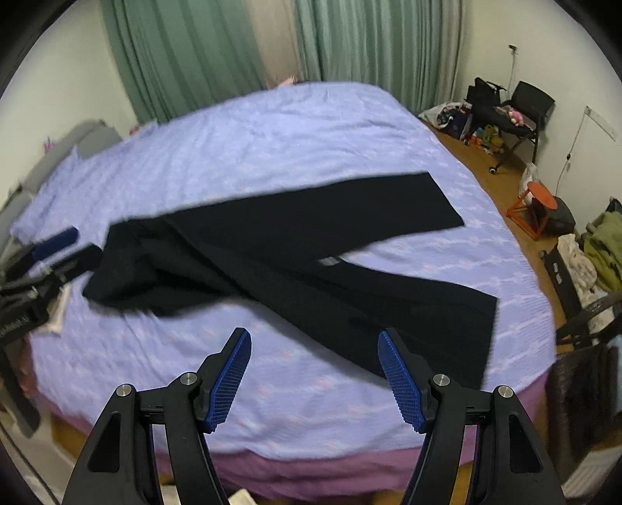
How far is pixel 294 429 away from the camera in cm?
29.0

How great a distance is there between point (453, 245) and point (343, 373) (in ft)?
1.056

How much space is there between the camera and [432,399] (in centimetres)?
6.5

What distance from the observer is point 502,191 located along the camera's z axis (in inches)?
50.15

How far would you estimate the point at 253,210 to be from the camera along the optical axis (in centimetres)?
49.6

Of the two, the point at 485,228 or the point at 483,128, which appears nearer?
the point at 485,228

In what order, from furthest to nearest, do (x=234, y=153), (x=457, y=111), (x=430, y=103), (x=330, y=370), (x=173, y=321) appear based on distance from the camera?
(x=430, y=103) → (x=457, y=111) → (x=234, y=153) → (x=173, y=321) → (x=330, y=370)

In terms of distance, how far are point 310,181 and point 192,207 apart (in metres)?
0.302

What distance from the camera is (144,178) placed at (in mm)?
685

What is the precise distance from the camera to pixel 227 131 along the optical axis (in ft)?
2.554

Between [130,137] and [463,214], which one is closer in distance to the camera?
[463,214]

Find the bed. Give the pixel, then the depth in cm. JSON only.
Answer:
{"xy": [272, 148], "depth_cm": 65.3}

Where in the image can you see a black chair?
(525, 105)

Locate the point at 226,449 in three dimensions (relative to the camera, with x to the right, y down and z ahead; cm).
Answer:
(-13.7, 28.7, 27.7)

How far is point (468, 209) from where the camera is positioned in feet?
1.565

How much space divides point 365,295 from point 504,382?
295 millimetres

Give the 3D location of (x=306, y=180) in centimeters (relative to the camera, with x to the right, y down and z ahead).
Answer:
(-1.8, -20.8, 54.9)

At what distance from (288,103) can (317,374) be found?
109.1 centimetres

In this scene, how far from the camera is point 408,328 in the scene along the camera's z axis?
1.111 feet
